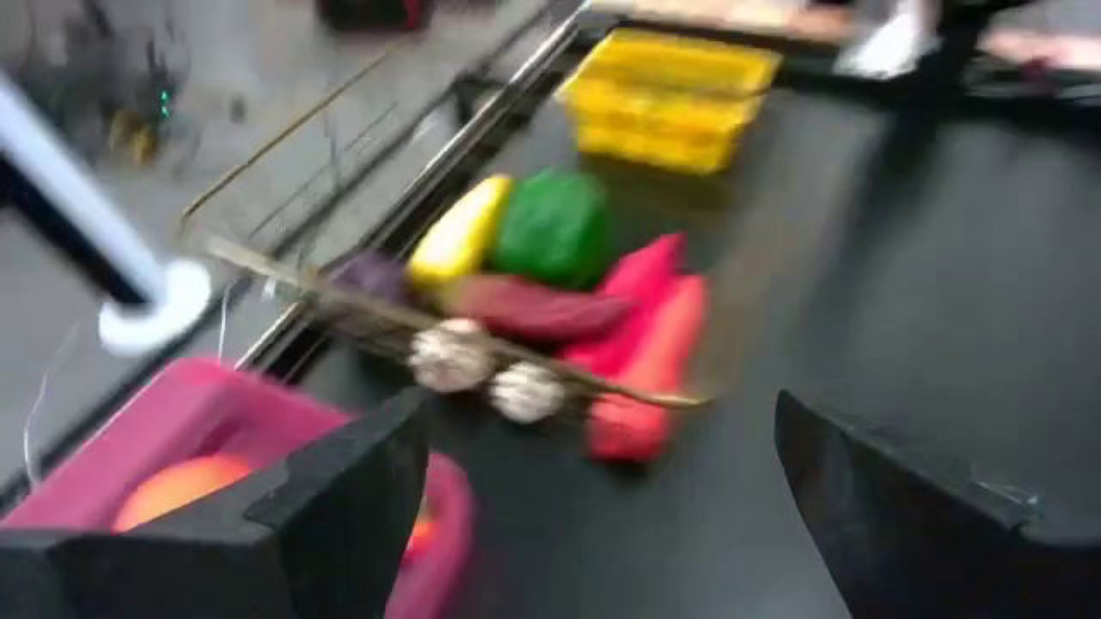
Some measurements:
Query: Which object has the smaller footprint in reality, the green pepper or the white garlic bulb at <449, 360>?
a) the green pepper
b) the white garlic bulb
Result: b
Query: hey, quick one: which side does the round orange toy fruit at <200, 475> need to scoot toward to be centred horizontally in the picture?
a) right
b) left
Result: a
Query: I'm trying to figure out the layout here. Is the round orange toy fruit at <200, 475> on the left or the right of the carrot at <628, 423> in the photo?
a) left
b) right
Result: a
Query: which way does the round orange toy fruit at <200, 475> need to move to get to the green pepper? left or right?
a) right
b) left
Result: a
Query: In camera terms, the target is the round orange toy fruit at <200, 475>: what left/right, up/down and forward/back move should the white garlic bulb at <449, 360> make to get there?
a) left: 10.1 cm, up: 4.7 cm, back: 7.1 cm
b) right: 10.1 cm, up: 4.7 cm, back: 7.1 cm
c) left: 10.1 cm, down: 4.7 cm, back: 7.1 cm
d) right: 10.1 cm, down: 4.7 cm, back: 7.1 cm
Result: c
Query: With respect to the round orange toy fruit at <200, 475>, does the green pepper appear down or up in the frame?
a) down
b) up
Result: b
